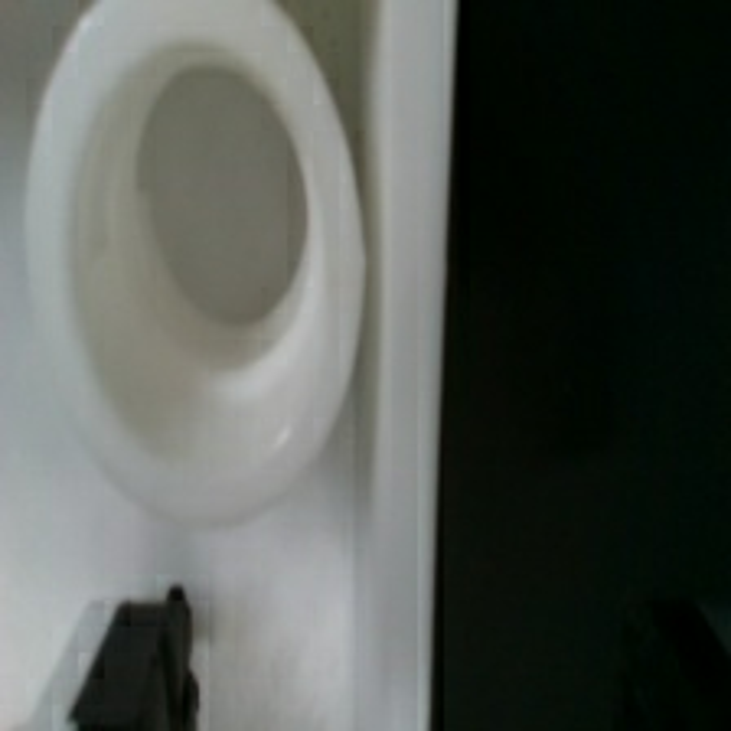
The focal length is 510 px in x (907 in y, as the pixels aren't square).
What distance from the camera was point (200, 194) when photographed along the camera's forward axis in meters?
0.075

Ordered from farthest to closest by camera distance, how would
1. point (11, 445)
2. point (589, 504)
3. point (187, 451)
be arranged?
point (589, 504) → point (11, 445) → point (187, 451)

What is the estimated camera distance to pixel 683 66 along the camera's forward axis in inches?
3.42

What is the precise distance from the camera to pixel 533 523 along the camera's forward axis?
99 mm

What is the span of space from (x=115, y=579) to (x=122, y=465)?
0.122ft

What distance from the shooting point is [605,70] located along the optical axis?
0.279ft

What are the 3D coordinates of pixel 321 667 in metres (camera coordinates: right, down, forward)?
(-0.009, 0.032, 0.096)

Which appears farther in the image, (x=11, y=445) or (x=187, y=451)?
(x=11, y=445)

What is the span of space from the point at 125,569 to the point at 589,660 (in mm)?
91

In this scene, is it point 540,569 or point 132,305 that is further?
point 540,569

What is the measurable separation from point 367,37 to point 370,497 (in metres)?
0.036

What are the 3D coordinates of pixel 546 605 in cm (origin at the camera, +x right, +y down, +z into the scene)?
(3.5, 2.8, 10.4)

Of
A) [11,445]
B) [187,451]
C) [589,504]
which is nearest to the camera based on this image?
[187,451]

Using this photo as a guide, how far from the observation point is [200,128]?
0.074 metres

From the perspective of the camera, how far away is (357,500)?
3.52 inches

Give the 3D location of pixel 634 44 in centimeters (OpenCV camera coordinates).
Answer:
(4.3, -2.9, 8.5)

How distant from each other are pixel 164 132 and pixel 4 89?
22 millimetres

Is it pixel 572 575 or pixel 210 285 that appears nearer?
pixel 210 285

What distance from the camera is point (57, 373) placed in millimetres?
55

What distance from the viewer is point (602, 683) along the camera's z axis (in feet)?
0.362

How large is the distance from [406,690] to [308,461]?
26 millimetres

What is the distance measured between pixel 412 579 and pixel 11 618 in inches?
2.69

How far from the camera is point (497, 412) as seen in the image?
0.308ft
